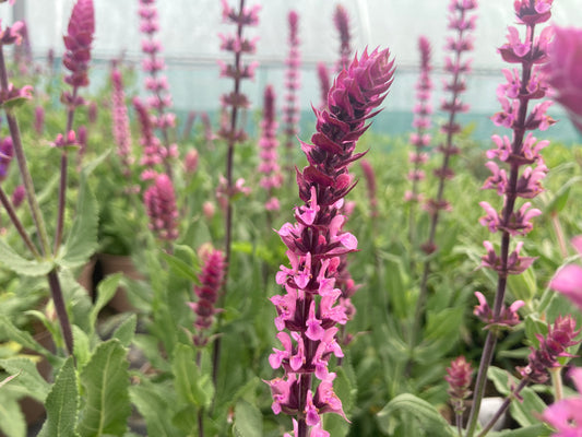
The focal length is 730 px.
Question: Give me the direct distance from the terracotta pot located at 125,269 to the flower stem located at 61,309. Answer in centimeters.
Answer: 46.4 centimeters

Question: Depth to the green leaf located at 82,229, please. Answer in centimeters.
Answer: 47.2 centimeters

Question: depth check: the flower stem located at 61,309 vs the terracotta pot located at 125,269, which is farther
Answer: The terracotta pot

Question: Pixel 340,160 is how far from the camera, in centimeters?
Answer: 29.8 centimeters

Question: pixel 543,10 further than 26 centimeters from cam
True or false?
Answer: True

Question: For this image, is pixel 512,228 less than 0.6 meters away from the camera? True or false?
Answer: True

